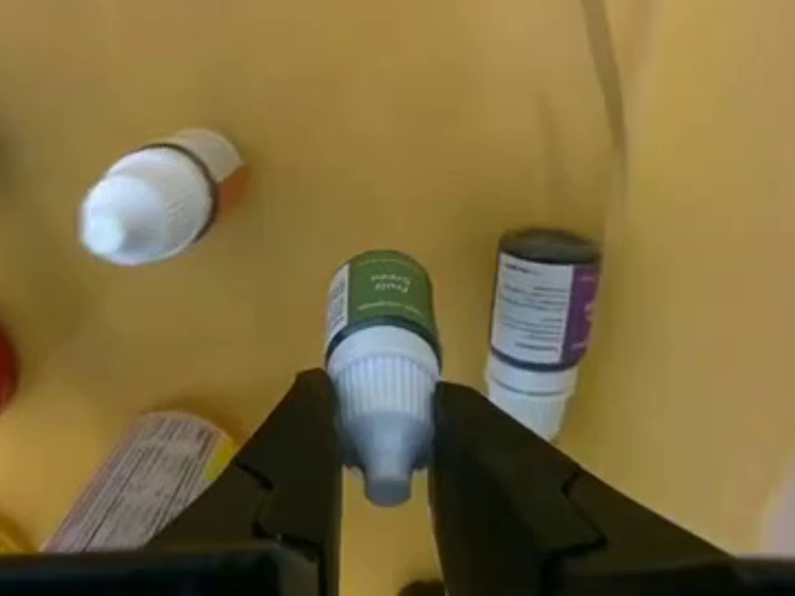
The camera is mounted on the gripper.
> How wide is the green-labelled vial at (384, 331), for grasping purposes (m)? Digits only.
0.015
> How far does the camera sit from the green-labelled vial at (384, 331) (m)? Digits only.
0.104
